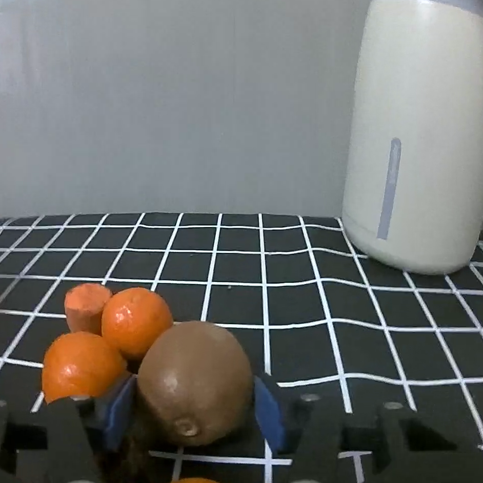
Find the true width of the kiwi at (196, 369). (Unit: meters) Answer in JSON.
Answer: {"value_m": 0.045}
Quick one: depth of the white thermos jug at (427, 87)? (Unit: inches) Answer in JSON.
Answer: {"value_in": 7.8}
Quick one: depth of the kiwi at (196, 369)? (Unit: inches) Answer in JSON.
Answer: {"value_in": 5.7}
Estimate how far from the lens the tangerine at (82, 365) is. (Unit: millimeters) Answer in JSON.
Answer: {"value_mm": 158}
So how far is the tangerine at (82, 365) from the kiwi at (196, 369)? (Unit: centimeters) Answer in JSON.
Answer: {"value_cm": 5.1}
